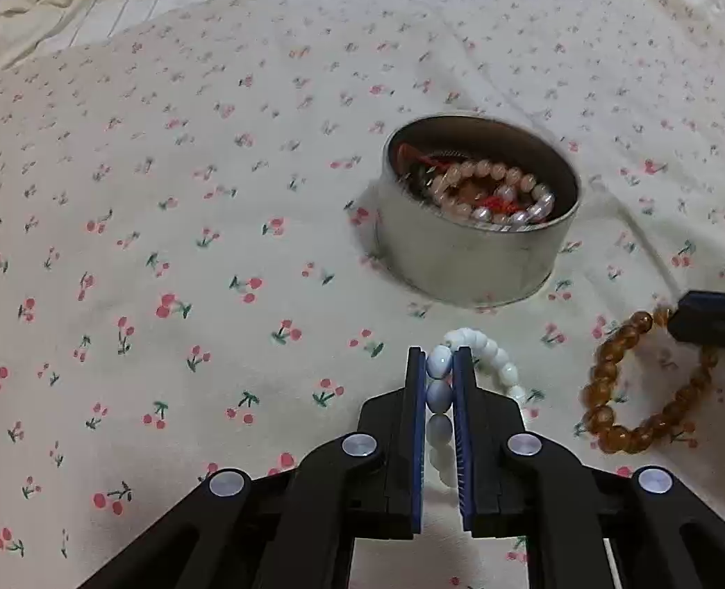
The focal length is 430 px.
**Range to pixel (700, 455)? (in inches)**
5.5

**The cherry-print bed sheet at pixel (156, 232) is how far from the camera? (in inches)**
8.2

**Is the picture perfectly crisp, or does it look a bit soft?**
It looks a bit soft, without crisp fine detail.

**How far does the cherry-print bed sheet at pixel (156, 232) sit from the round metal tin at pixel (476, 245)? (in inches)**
6.4

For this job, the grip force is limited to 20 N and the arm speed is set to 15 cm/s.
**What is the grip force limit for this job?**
20 N

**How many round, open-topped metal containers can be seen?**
There is one round, open-topped metal container.

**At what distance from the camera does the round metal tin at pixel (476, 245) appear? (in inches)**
6.5

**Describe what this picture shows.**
A black gripper holds a string of white beads over a cherry-print cloth, with an amber-coloured beaded loop to the right and a round metal tin of beaded jewellery behind.

